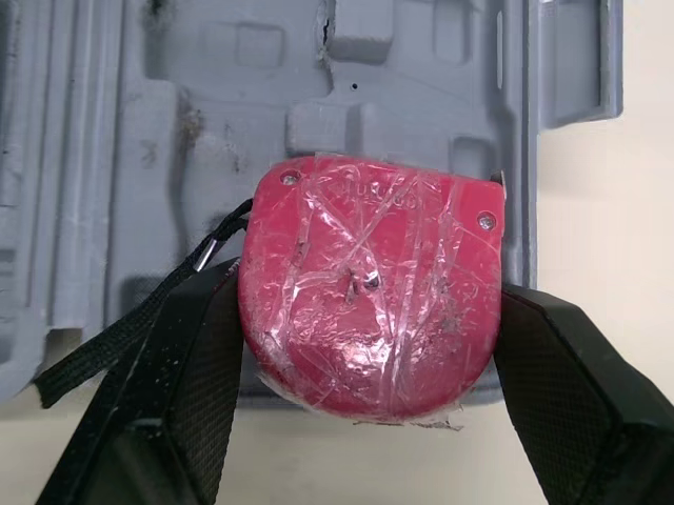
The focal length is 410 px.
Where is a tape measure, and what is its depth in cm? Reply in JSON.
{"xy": [368, 295], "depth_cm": 8.4}
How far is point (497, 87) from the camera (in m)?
0.13
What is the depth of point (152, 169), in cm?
10.7
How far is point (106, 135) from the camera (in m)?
0.10
